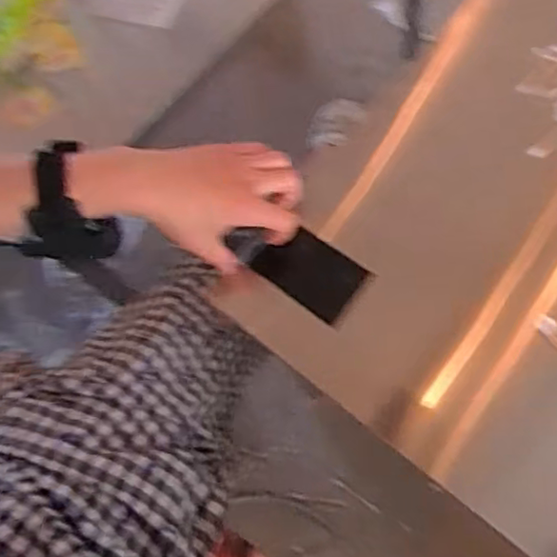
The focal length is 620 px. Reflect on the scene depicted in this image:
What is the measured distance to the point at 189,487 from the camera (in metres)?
0.535

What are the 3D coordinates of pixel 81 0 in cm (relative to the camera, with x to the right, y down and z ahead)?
(-23.8, -34.1, 76.1)

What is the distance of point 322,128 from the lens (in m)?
1.142

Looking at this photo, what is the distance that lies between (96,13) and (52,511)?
0.551m

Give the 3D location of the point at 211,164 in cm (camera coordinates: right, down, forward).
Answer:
(-5.2, -9.3, 50.1)

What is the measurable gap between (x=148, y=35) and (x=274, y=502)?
683 millimetres

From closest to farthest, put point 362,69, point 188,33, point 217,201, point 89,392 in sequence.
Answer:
point 217,201
point 89,392
point 188,33
point 362,69

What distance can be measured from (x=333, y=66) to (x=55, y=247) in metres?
0.876

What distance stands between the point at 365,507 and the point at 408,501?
0.214 feet

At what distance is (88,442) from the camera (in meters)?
0.520

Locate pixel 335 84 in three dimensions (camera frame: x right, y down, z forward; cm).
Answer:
(11.9, -40.5, 125.0)

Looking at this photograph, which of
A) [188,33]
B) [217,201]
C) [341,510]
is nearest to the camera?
[217,201]

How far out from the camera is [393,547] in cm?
92.3

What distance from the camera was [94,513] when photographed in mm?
497

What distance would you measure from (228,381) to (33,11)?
0.496 m

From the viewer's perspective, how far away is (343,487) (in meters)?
0.967

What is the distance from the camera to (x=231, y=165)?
20.03 inches

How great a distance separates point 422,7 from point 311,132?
31.5cm

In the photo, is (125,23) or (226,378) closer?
(226,378)

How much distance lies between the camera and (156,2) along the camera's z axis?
29.08 inches

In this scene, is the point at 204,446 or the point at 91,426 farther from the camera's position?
the point at 204,446

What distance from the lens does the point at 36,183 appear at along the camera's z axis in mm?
462

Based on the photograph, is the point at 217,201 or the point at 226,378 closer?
the point at 217,201
